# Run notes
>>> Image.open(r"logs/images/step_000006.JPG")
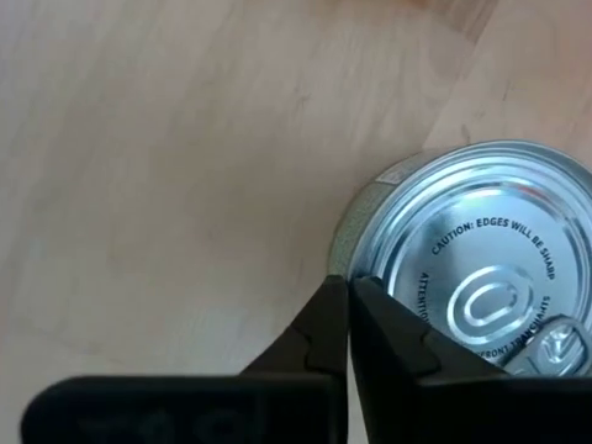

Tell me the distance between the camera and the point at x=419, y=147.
5.1 inches
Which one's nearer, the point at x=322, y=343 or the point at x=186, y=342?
the point at x=322, y=343
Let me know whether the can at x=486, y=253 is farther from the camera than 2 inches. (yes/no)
yes
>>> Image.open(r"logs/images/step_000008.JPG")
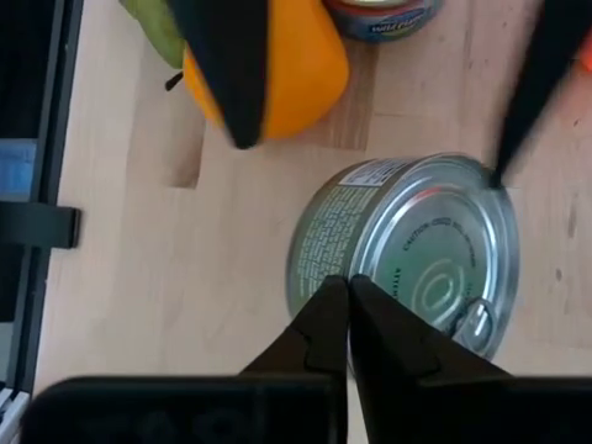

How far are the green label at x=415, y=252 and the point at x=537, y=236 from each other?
4.7 inches
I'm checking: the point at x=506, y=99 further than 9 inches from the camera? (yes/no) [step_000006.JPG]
no
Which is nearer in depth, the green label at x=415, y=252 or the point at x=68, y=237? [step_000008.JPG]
the green label at x=415, y=252
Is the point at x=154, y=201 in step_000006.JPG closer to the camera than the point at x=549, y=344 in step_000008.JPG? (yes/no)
yes
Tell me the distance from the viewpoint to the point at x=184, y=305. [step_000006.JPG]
5.1 inches
